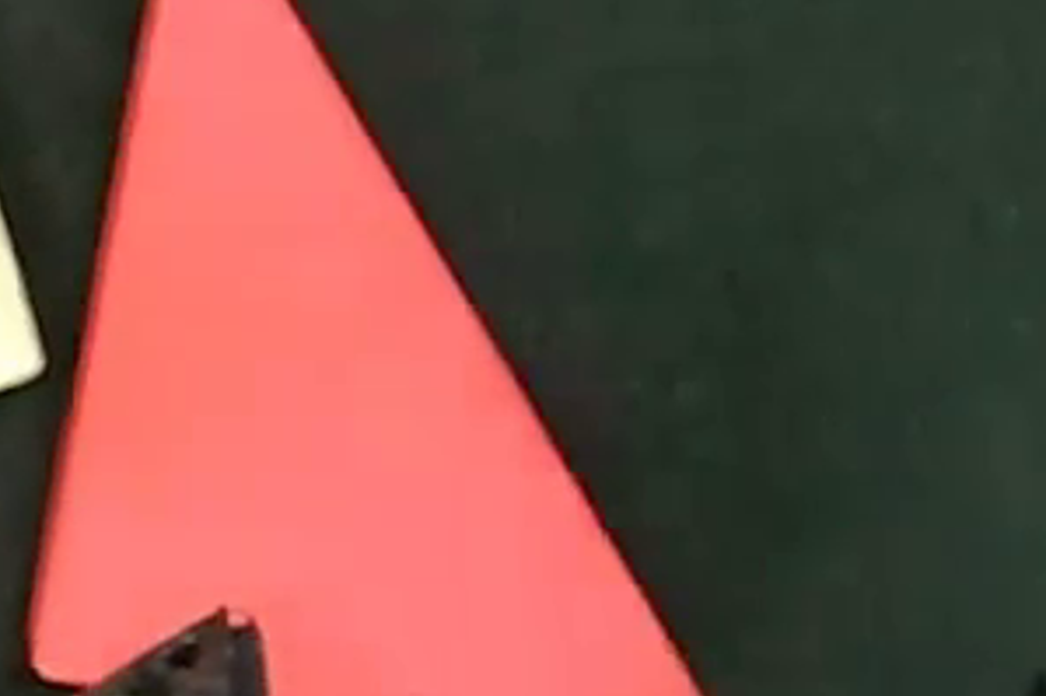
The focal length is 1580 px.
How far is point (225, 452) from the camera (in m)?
0.14
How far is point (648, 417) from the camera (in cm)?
15.7
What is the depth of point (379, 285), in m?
0.14
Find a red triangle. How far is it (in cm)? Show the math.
Location: (313, 452)
Opposite edges: (43, 548), (464, 297)
Size in pixels = √((464 - 43)² + (548 - 297)²) = 490 px
True size ≈ 4.4 cm
Depth = focal length · true size / size in pixels = 1580 · 4.4 / 490 = 14.2 cm
